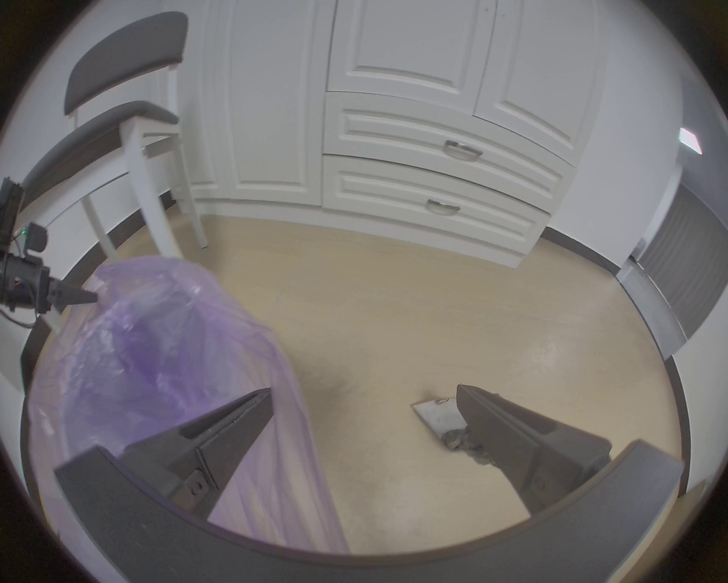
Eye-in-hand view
How far is the point at (223,219) from where the picture was taken?
(A) 48 cm
(B) 33 cm
(C) 103 cm
(D) 71 cm
Answer: D
How much is the distance from the point at (223,219) to the point at (231,295)?
(A) 50 cm
(B) 31 cm
Answer: A
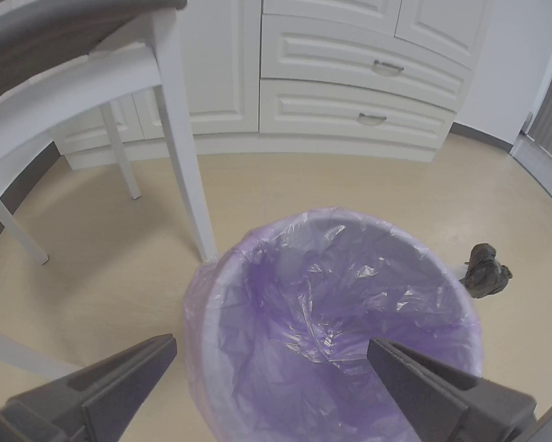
How far is the point at (141,390) from where the picture was taken?
(A) 6 cm
(B) 12 cm
Answer: A
How much is the distance from the point at (311,314) to the point at (412,284)?
(A) 7 cm
(B) 13 cm
(C) 3 cm
(D) 25 cm
Answer: B
